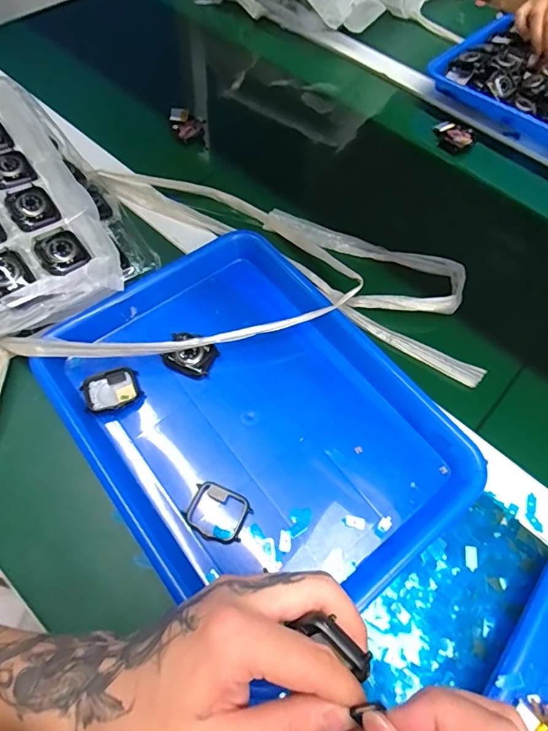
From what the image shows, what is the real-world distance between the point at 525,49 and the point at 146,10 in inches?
25.76

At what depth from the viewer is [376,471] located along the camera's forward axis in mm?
371

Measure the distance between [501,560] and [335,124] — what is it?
0.776 m

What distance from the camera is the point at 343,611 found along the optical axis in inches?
8.31

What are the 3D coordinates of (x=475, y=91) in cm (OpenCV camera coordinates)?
(26.6, -36.3, 58.4)

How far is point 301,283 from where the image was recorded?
461 millimetres

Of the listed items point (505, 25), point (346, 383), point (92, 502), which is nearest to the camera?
point (92, 502)

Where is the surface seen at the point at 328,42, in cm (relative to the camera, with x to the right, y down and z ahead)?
(8.3, -49.3, 67.4)

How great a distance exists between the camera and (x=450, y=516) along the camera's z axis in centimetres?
33.4

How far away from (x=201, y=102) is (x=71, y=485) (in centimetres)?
90.7

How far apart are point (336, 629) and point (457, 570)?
18.1 cm

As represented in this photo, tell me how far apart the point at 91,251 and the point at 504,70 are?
575 mm

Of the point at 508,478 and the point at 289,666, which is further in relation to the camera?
the point at 508,478

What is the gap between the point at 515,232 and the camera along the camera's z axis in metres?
1.008

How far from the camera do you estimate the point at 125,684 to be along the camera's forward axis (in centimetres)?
19.5

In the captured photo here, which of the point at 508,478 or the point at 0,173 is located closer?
the point at 508,478

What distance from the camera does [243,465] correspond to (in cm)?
36.6

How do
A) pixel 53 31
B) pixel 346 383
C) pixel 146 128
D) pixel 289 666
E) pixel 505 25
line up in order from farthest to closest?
pixel 146 128, pixel 53 31, pixel 505 25, pixel 346 383, pixel 289 666

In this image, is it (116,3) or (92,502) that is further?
(116,3)

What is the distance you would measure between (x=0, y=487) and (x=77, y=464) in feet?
0.193

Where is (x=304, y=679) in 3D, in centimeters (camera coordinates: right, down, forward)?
(1.3, 13.2, 18.6)

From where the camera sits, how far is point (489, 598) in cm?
33.4

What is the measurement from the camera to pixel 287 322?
0.398 m
